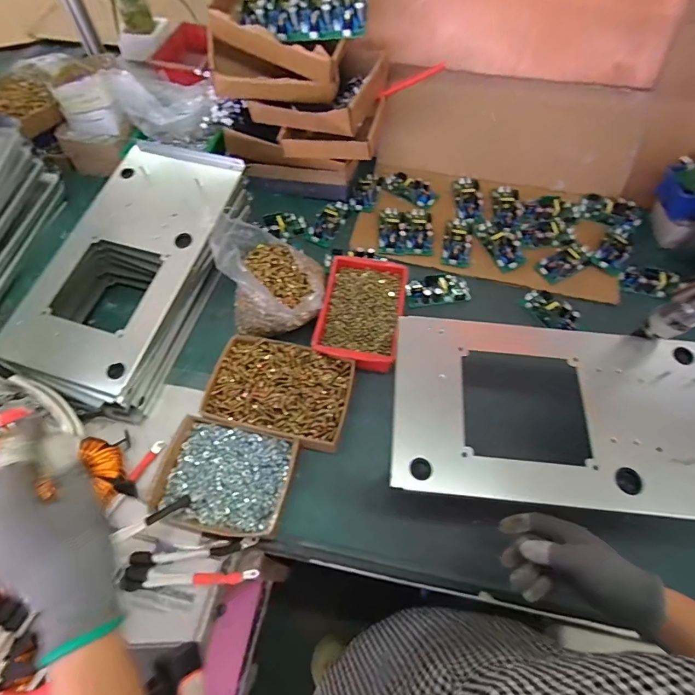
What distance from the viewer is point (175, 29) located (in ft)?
3.44

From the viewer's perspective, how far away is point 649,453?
1.598 feet

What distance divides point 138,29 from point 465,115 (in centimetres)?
81.1

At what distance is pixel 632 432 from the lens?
19.60 inches

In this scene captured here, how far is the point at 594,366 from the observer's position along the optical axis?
539mm

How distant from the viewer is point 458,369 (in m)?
0.54

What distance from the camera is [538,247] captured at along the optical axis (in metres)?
0.83

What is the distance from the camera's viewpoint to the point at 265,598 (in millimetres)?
877

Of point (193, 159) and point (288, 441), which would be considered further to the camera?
point (193, 159)

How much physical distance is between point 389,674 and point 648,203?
0.99m

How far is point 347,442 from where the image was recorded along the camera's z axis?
62.7 cm

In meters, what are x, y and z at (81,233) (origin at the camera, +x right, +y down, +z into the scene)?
(-0.462, -0.197, 0.727)

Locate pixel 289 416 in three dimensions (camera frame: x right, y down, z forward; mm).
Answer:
(-85, 101, 613)

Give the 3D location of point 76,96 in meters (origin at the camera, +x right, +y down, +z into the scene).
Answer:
(-0.520, -0.483, 0.805)

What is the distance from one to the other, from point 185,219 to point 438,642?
2.281 ft

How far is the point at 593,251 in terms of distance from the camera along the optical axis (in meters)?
0.81

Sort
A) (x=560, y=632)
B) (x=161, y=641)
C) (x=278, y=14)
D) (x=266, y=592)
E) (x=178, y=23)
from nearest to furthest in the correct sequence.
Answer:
(x=161, y=641) < (x=560, y=632) < (x=278, y=14) < (x=266, y=592) < (x=178, y=23)

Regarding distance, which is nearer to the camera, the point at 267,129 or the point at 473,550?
the point at 473,550

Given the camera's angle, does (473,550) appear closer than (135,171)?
Yes

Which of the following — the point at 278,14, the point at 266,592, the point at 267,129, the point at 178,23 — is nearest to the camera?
the point at 278,14

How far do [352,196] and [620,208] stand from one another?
534mm

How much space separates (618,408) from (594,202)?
1.749 feet

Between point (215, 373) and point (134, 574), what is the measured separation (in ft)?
0.92
